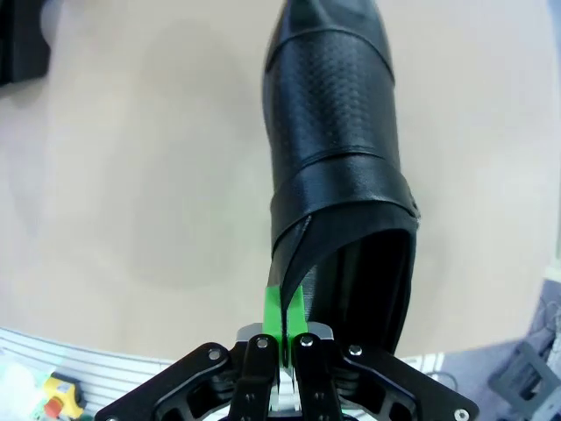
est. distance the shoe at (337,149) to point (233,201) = 0.206 m.
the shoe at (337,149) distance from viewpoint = 0.129 m.
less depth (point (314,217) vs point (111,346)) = Point (314,217).
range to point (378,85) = 0.142 m.
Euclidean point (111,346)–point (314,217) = 0.375 m.
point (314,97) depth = 0.136 m.
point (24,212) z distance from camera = 0.321 m.
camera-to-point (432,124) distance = 0.305 m.
